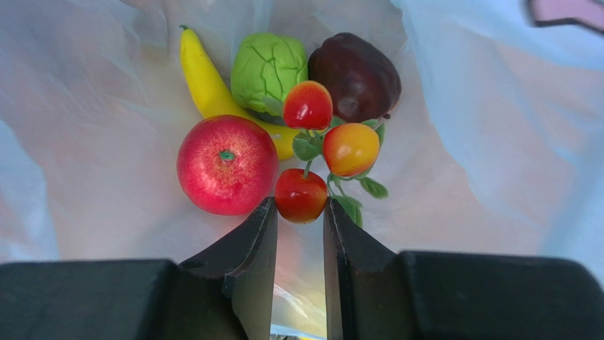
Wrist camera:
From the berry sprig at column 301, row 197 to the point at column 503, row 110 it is 26.2 cm.
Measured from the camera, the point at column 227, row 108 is 26.6 cm away.
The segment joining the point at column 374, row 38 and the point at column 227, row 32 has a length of 14.3 cm.
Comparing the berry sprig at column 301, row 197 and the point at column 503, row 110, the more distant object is the point at column 503, row 110.
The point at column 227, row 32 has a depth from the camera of 30.1 cm.
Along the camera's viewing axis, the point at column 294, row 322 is 20.0 cm out.
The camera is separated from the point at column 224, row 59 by 29.8 cm.
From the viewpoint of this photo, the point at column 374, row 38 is 29.0 cm away.
